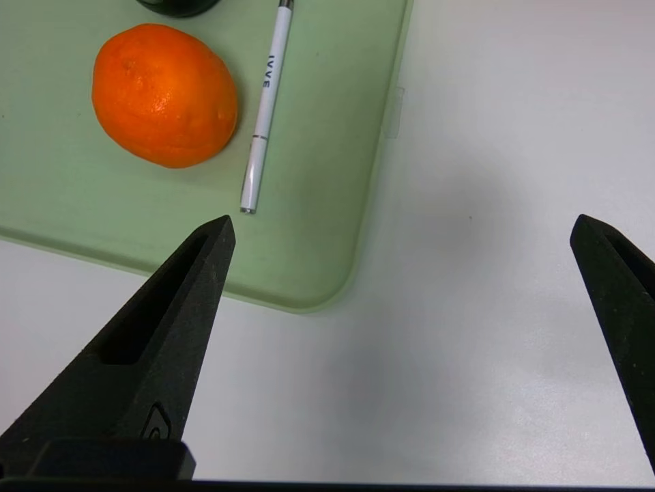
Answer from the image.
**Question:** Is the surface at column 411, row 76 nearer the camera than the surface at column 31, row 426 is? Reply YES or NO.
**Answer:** NO.

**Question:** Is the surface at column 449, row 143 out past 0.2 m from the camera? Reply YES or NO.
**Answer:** YES.

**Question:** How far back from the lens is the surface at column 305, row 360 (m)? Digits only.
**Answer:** 0.266

